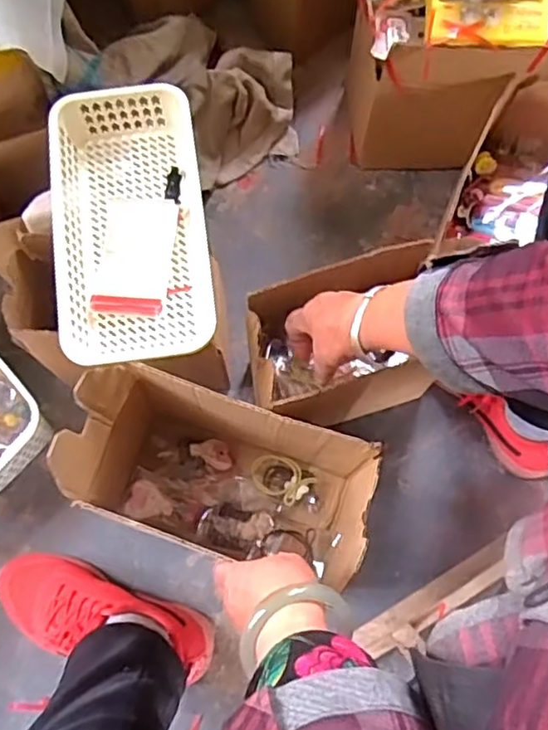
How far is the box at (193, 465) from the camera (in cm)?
60.8
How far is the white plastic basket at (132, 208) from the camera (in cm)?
58.1
